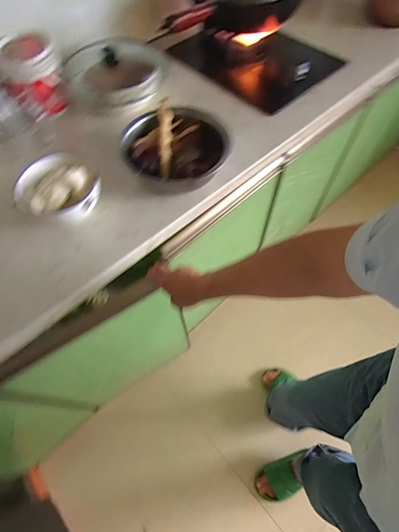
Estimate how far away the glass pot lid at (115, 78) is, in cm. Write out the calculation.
Endpoints: (62, 79), (167, 66)
True size ≈ 25.6 cm
Size in pixels = √((167 − 62)² + (79 − 66)²) = 106 px
Focal length ≈ 290 px
Depth = focal length × true size ÷ size in pixels = 290 × 25.6 ÷ 106 = 70.0 cm
